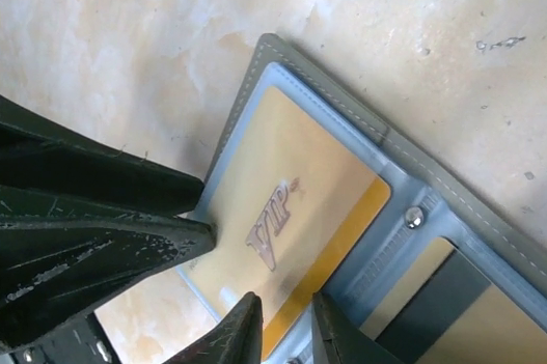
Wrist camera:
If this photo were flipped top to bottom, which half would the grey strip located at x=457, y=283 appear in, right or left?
right
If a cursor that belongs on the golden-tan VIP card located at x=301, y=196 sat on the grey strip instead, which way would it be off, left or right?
right
